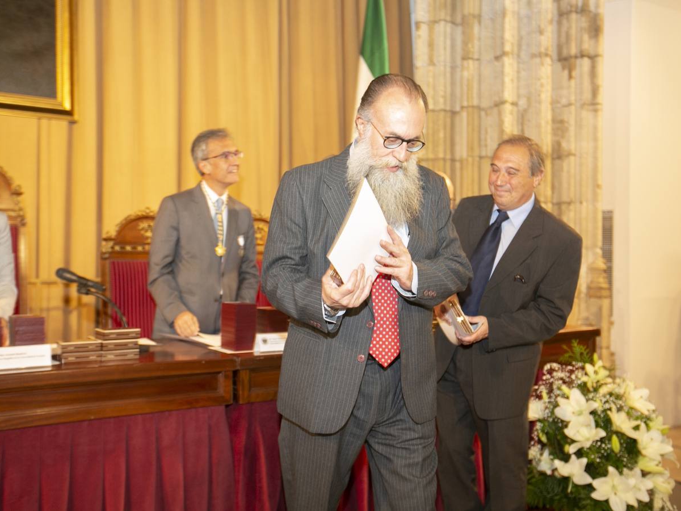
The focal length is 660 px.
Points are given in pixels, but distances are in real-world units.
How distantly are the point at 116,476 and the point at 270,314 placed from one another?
35.7 inches

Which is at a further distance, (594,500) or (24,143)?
(24,143)

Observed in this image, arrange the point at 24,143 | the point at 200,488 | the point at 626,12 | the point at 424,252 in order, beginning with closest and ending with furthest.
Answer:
1. the point at 424,252
2. the point at 200,488
3. the point at 24,143
4. the point at 626,12

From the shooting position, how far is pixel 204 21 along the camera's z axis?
5.44 metres

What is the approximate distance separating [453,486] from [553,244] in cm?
116

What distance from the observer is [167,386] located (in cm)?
256

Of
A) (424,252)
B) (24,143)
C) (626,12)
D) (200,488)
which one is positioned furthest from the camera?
(626,12)

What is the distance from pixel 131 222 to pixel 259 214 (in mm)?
994

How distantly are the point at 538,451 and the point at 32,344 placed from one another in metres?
2.34

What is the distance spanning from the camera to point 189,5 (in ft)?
17.5

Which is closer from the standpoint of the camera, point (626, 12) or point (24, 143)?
point (24, 143)

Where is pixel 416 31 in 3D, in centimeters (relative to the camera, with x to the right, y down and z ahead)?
(66, -196, 581)

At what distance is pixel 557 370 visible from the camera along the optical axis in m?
3.47

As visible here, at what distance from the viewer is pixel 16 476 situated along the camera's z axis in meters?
2.27

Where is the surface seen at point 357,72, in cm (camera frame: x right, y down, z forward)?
(16, -169, 615)

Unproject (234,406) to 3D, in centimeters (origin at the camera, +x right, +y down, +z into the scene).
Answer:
(-44, 62, 275)

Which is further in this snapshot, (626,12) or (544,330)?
(626,12)

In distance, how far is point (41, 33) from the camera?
4748 mm

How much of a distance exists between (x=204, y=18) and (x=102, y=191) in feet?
5.42

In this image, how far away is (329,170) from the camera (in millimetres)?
2045

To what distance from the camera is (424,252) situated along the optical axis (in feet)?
6.87

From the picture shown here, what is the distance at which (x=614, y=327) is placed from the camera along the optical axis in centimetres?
603

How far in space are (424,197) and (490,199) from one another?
1.12m
